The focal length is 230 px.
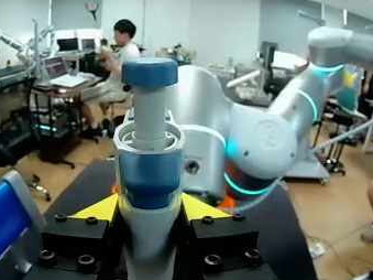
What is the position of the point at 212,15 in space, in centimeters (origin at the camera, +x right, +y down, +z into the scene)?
(67.6, -271.0, 467.5)

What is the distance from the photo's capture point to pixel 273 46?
4.72 metres

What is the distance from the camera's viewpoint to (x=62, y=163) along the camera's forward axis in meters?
2.03

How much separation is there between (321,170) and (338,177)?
1.125 feet

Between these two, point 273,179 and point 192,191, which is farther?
point 273,179

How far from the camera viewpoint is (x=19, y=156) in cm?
123.7

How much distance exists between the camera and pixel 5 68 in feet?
8.35

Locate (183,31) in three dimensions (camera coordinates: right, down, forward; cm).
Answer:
(-1.7, -237.0, 476.6)

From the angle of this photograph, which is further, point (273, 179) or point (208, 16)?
point (208, 16)

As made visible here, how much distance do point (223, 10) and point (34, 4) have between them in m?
4.80

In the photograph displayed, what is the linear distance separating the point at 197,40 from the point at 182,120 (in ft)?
16.79

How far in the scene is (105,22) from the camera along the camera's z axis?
4917 mm

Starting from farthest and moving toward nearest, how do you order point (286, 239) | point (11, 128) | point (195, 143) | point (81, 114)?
point (81, 114) → point (11, 128) → point (286, 239) → point (195, 143)

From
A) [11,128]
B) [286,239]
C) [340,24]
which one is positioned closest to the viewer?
[286,239]

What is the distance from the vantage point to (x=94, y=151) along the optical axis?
93.04 inches

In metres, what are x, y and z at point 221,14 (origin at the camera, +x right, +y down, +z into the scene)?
(0.880, -2.733, 4.661)

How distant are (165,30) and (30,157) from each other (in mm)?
3994

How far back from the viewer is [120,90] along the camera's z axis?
244.9 centimetres

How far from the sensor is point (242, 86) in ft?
7.14

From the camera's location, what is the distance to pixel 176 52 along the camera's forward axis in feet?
12.91

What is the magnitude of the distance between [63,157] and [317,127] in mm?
3877

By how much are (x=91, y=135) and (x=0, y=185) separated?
8.507 ft

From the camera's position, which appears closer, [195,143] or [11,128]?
[195,143]
